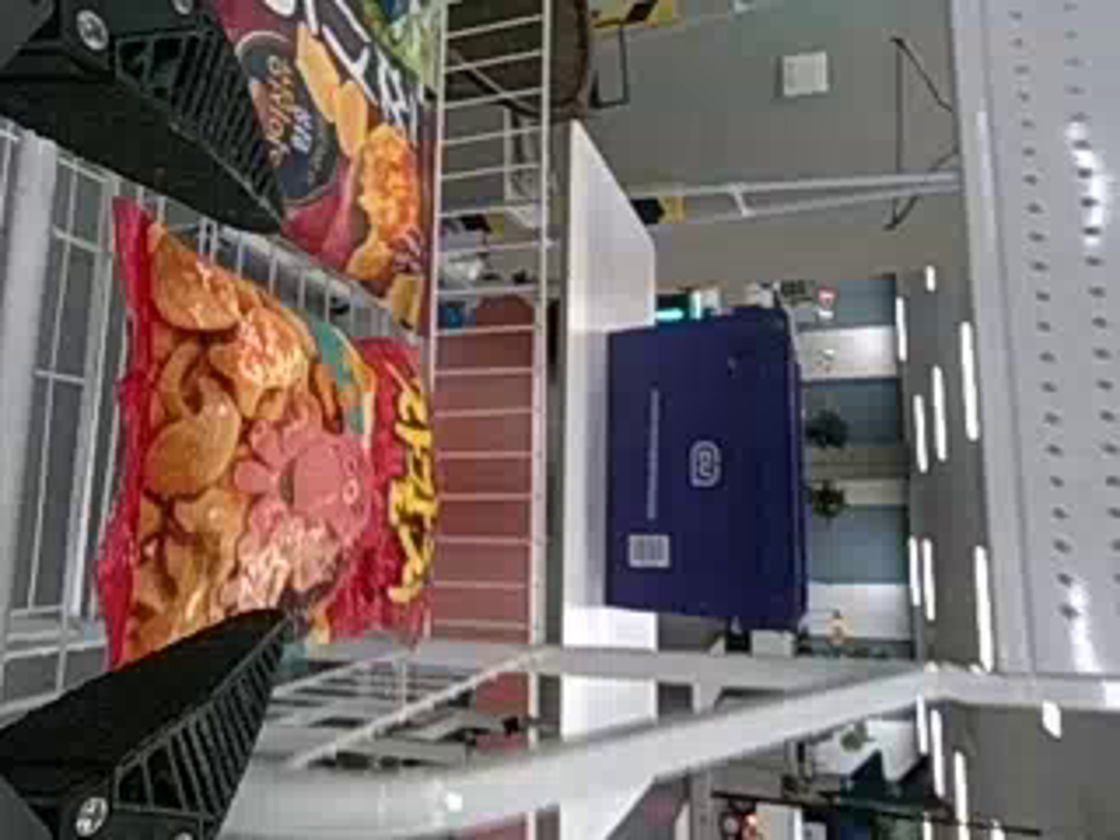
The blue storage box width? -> 32.2 cm
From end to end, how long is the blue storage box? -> 49.6 cm
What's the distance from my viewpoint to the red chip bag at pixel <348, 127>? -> 37.2 cm
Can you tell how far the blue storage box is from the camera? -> 126.7 cm
